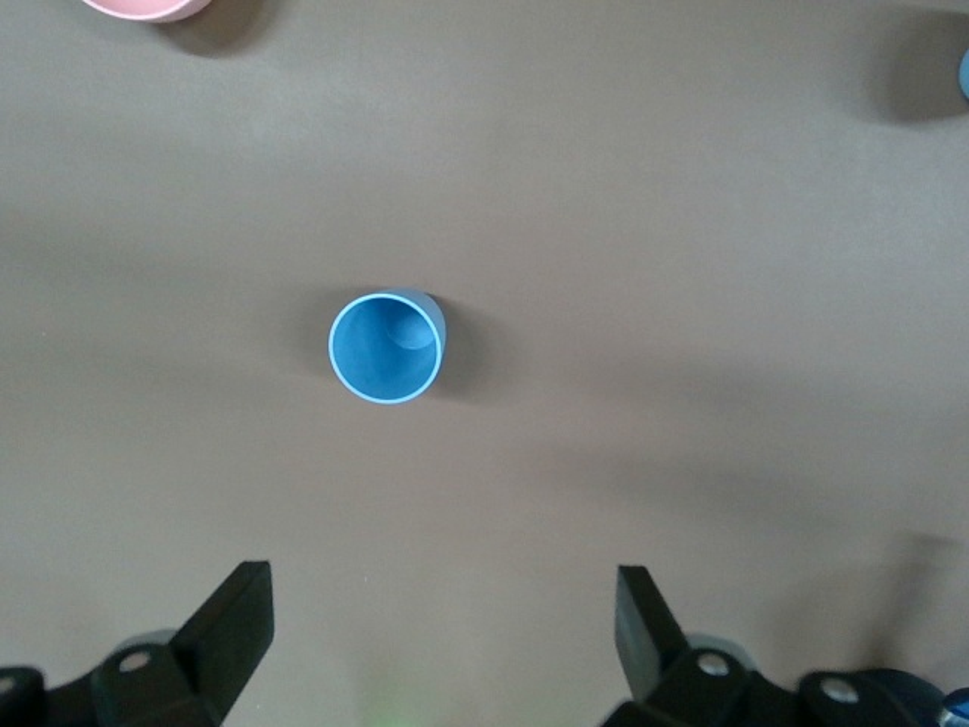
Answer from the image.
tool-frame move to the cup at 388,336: Left 7.3 centimeters, up 4.4 centimeters and forward 35.4 centimeters.
